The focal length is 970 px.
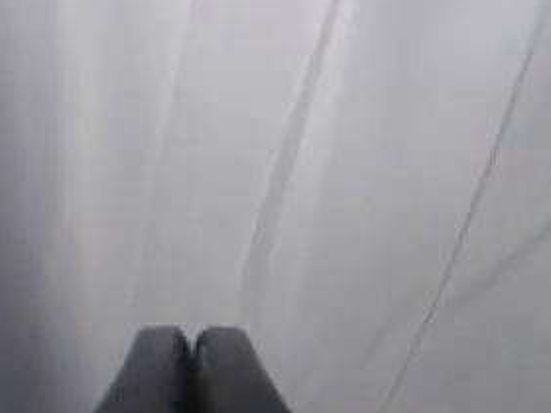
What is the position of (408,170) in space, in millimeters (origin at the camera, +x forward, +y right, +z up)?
(859, 115, 32)

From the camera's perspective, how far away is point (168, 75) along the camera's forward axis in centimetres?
85.7

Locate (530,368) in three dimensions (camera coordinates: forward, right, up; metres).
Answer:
(0.894, 0.222, -0.141)

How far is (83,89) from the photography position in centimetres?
87.3

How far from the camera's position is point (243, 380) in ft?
0.335

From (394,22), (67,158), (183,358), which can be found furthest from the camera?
(67,158)

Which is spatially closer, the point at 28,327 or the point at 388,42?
the point at 388,42

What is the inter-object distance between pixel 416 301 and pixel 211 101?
25.4 cm

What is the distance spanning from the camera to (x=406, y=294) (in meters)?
0.880

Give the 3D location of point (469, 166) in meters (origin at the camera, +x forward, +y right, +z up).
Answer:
(0.857, 0.166, 0.036)

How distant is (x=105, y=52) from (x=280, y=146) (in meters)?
0.180

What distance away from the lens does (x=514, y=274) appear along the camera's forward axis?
2.874 feet

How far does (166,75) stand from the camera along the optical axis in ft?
2.813

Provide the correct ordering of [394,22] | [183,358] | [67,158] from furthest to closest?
[67,158] → [394,22] → [183,358]

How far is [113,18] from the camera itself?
0.851m

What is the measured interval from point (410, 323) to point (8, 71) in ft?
1.423

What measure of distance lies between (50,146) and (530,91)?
43.2cm

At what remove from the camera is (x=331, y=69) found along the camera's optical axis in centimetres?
84.3

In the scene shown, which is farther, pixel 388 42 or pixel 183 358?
pixel 388 42

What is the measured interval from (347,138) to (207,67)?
138mm

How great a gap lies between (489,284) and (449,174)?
0.340 ft

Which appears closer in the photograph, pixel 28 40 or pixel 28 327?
pixel 28 40

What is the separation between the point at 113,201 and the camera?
891 millimetres
